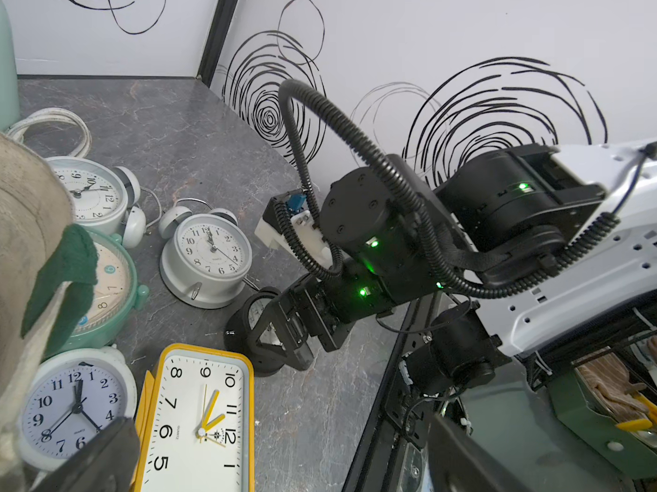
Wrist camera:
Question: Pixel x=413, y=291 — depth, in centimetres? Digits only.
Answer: 26.4

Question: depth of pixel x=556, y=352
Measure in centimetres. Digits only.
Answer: 71.5

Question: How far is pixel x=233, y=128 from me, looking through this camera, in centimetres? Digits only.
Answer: 70.0

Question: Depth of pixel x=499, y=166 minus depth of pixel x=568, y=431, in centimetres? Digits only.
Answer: -44.0

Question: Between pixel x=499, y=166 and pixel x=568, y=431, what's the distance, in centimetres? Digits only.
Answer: 68.2

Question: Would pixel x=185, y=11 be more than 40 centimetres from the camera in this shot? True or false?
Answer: True.

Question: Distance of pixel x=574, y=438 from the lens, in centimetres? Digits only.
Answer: 68.1

